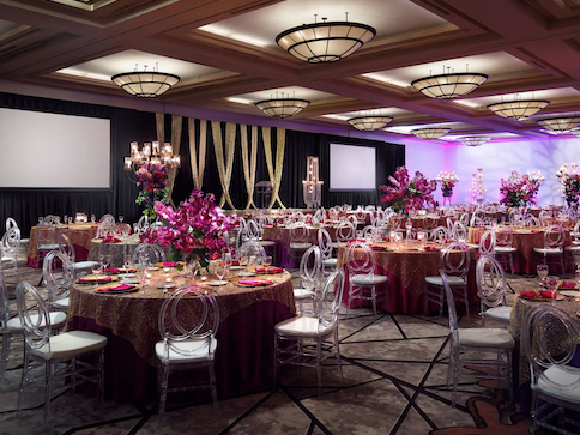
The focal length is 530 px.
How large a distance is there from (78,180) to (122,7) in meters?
6.08

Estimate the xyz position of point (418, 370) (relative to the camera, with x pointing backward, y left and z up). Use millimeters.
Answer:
(-4246, -1041, -1239)

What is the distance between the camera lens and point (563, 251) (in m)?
9.08

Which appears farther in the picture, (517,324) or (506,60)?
(506,60)

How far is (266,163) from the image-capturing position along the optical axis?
51.4ft

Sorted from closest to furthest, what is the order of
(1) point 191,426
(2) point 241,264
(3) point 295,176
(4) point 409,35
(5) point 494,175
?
(1) point 191,426, (2) point 241,264, (4) point 409,35, (3) point 295,176, (5) point 494,175

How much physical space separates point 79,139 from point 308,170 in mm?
6743

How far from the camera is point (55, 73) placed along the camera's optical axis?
10191 mm

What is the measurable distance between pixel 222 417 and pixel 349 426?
812 mm

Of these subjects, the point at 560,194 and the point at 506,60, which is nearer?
the point at 506,60

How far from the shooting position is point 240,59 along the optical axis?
8.34 m

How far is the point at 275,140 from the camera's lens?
15.8m

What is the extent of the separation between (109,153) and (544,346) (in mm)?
10728

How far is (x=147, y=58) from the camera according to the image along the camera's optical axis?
9236 millimetres

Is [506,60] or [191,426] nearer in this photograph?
[191,426]

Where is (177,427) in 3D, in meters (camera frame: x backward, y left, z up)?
(-3.29, 0.68, -1.28)

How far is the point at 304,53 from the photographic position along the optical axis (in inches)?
260

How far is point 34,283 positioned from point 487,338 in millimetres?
6945

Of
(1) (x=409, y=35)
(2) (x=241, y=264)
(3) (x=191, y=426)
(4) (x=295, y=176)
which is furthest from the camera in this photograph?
(4) (x=295, y=176)

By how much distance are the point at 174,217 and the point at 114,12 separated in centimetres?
350

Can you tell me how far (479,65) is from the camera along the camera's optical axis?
30.6ft

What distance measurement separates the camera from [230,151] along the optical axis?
572 inches

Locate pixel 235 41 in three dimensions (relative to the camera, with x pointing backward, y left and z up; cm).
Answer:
(-790, 80, 259)
